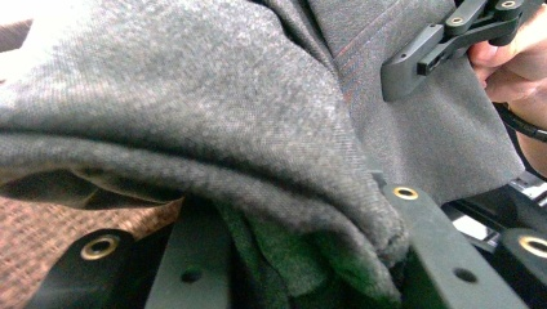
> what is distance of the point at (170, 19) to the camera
The depth of the point at (170, 19) is 6.2 cm.
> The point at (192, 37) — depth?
Along the camera's viewing axis, the point at (192, 37) is 6.1 cm out.
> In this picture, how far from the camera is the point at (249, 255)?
The depth of the point at (249, 255) is 6.3 cm.
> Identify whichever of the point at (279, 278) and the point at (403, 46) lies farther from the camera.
In this photo, of the point at (279, 278) and the point at (403, 46), the more distant one is the point at (403, 46).
